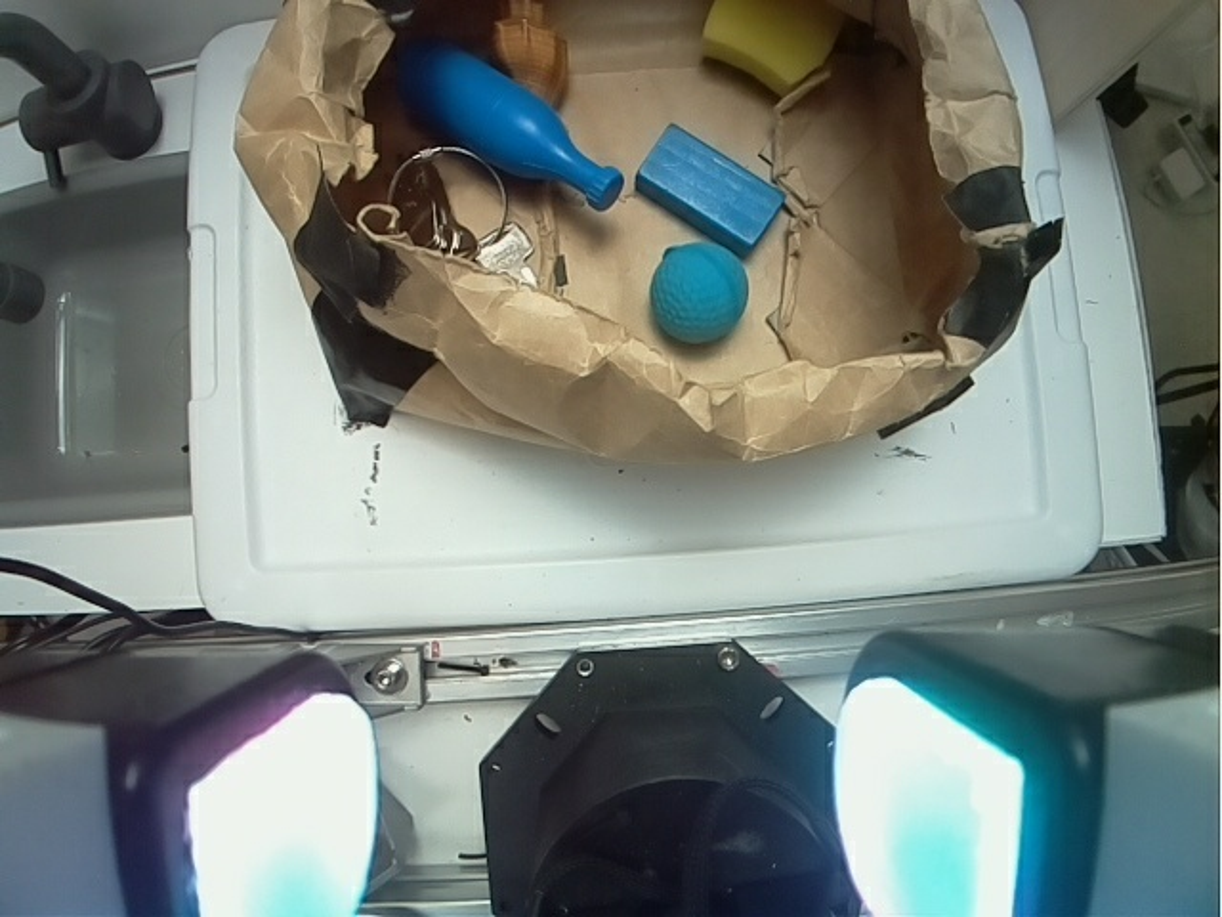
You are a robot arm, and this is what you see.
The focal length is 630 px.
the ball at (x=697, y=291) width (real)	4cm
